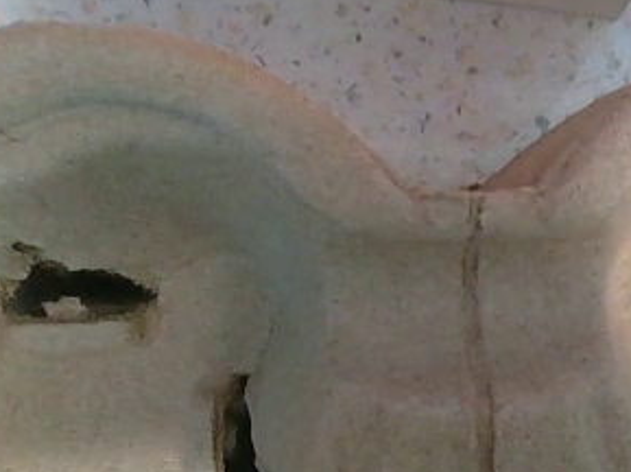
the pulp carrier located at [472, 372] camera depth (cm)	9.0
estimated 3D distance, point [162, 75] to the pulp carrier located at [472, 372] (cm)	4.4
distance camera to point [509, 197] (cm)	8.8
